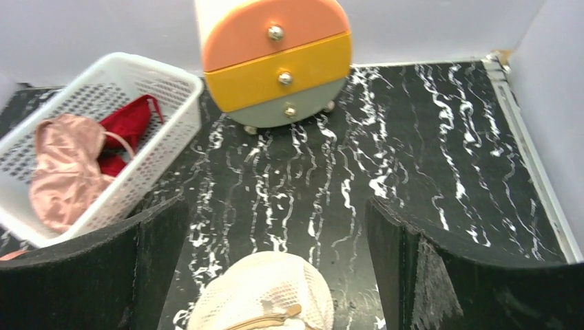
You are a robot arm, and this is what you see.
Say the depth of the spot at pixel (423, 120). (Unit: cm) 54.5 centimetres
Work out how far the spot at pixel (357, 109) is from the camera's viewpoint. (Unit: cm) 57.8 centimetres
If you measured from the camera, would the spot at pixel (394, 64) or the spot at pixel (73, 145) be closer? the spot at pixel (73, 145)
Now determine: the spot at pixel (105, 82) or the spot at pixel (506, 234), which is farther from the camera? the spot at pixel (105, 82)
